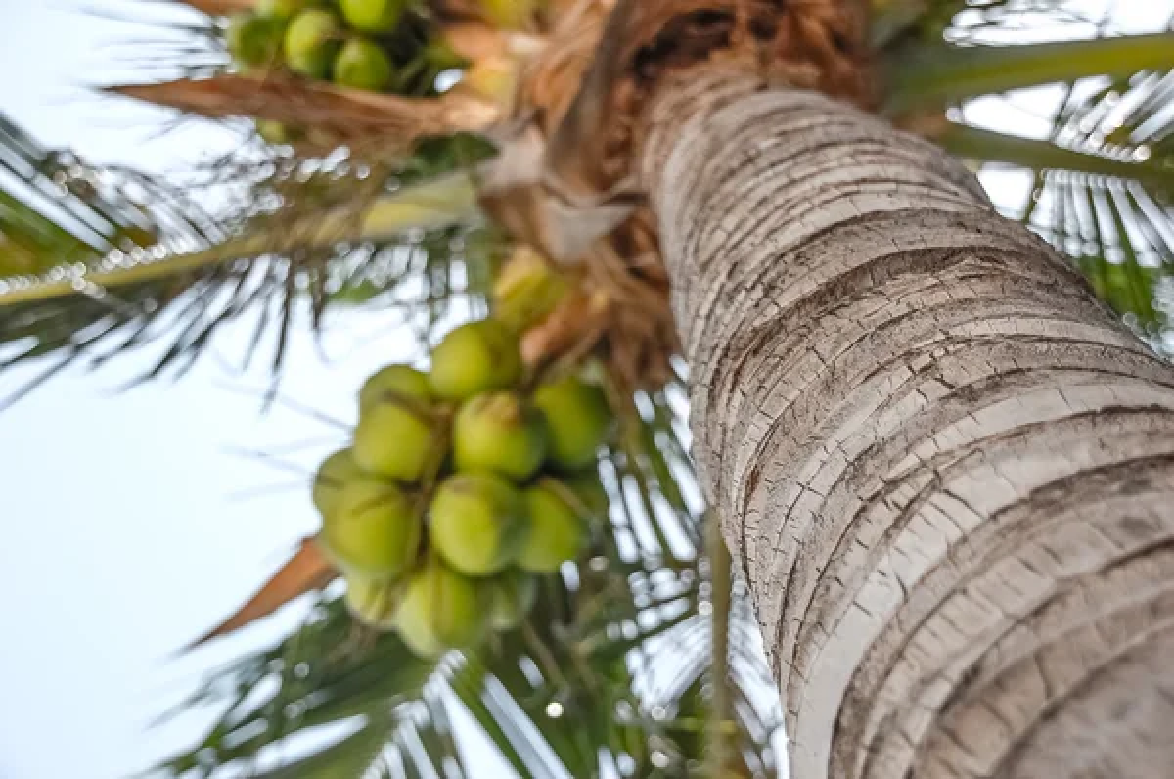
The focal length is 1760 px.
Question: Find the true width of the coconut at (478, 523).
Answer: 0.6 feet

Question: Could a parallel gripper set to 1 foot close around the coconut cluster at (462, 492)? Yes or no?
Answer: no

